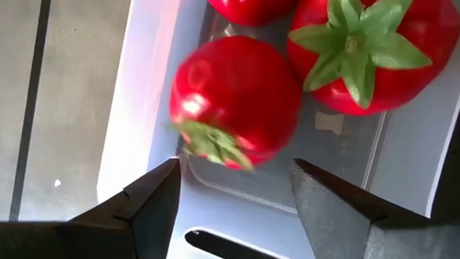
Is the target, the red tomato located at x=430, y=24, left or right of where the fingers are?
Right.
